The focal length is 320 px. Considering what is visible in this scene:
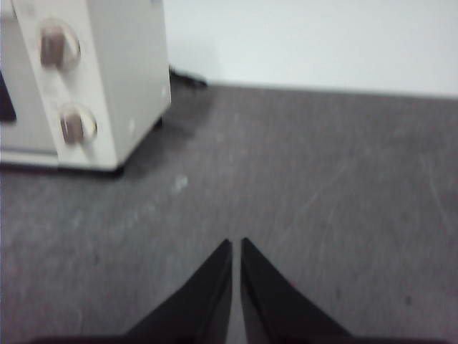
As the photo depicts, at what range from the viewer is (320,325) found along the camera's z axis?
0.226 ft

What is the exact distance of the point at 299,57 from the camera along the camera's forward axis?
64.8 centimetres

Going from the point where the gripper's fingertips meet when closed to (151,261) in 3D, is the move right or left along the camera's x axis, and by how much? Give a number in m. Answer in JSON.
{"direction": "left", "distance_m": 0.070}

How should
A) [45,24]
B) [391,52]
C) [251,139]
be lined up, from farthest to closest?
1. [391,52]
2. [251,139]
3. [45,24]

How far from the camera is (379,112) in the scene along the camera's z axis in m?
0.592

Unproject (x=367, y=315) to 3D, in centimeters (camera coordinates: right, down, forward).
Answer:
(9.7, 10.5, 23.7)

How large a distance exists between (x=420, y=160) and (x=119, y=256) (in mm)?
397

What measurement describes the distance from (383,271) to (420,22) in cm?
52.2

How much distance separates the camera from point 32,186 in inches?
13.88

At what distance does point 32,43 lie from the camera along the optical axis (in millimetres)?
275

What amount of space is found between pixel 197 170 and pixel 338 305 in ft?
0.727

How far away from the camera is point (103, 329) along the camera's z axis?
0.721 feet

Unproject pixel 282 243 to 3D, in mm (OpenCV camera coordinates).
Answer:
(44, 66, 295)

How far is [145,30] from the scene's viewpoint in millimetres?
370

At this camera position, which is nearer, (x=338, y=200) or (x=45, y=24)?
(x=45, y=24)

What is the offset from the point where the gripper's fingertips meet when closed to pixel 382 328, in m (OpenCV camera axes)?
(0.103, 0.081, 0.105)

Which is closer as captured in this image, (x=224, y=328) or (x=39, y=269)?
(x=224, y=328)

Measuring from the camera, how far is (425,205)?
13.93 inches

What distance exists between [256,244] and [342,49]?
0.493 metres

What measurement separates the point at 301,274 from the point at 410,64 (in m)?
0.550

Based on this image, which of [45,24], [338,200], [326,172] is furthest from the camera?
[326,172]

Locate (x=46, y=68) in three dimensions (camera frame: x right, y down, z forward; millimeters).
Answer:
(-166, -90, 285)

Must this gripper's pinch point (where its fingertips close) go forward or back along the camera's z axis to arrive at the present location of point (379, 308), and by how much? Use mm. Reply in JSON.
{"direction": "forward", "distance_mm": 119}

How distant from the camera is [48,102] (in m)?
0.303

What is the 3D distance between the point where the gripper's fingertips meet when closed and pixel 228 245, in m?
0.012

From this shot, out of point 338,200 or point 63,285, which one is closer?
point 63,285

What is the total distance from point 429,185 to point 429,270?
0.485 feet
